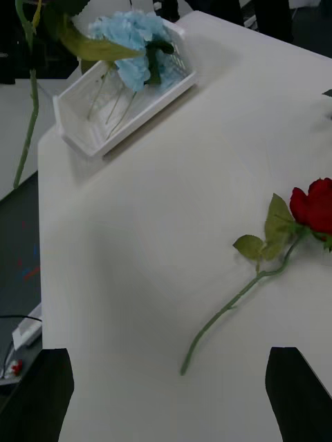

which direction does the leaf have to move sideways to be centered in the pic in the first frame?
left
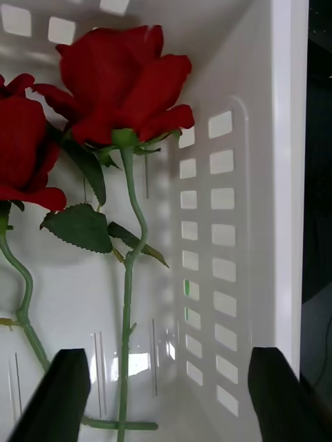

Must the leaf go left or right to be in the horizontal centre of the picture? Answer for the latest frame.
right
